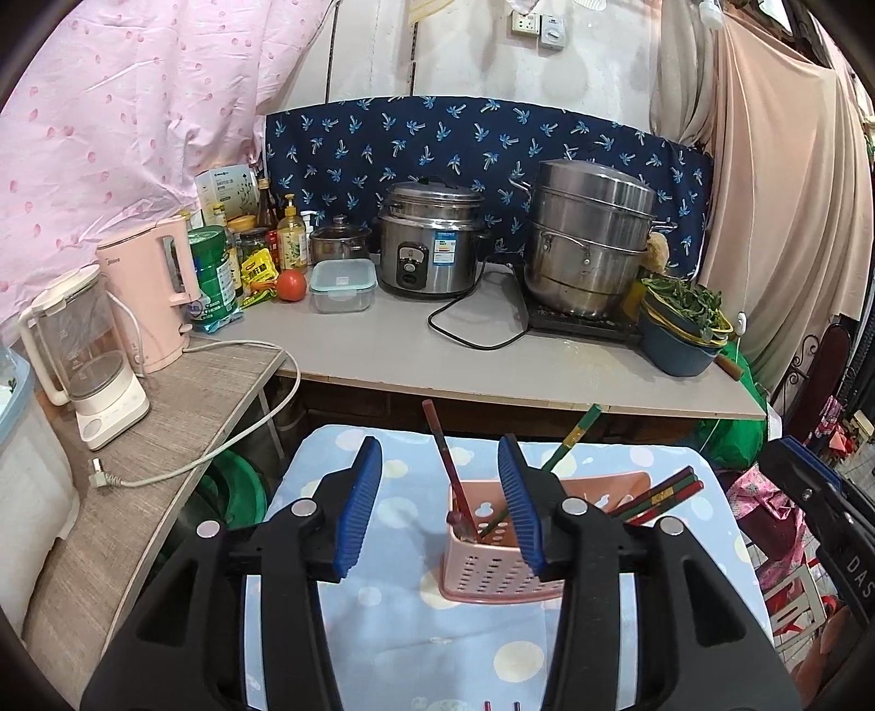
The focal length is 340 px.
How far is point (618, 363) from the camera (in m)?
0.636
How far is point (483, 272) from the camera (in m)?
1.002
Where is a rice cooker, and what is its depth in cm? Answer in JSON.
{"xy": [430, 246], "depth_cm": 70.4}
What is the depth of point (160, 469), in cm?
29.0
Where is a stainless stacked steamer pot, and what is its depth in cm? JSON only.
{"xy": [594, 238], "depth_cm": 58.1}
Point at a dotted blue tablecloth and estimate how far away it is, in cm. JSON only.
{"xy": [394, 618], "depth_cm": 26.0}
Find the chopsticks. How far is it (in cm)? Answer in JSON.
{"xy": [452, 472], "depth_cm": 24.9}
